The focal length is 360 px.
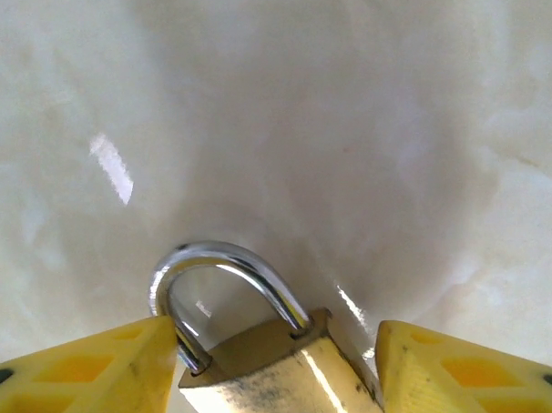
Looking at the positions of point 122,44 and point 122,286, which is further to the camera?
point 122,286

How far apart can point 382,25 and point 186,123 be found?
47 mm

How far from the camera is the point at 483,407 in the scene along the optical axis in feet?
0.185

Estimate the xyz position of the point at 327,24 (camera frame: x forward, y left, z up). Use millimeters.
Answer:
(74, -11, 38)

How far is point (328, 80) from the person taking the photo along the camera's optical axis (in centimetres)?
7.8

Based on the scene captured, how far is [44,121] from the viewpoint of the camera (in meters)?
0.081

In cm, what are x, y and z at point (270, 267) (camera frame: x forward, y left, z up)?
(9.4, 0.1, -1.6)

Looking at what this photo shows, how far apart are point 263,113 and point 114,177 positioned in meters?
0.039

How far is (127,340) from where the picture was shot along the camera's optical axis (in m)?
0.078

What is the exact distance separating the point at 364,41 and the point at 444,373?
0.068 metres

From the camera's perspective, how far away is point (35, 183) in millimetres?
86

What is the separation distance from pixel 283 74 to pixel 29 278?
3.42 inches

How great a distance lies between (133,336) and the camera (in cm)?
8.1

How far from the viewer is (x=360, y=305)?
0.102m

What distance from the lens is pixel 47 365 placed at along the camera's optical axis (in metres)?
0.067

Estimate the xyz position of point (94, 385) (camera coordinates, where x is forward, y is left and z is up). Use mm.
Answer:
(60, 31, -31)

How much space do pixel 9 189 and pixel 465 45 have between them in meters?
0.111

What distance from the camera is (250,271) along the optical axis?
0.300 ft

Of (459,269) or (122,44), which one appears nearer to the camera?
(122,44)

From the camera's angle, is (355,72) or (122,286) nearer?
(355,72)

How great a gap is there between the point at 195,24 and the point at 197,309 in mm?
73
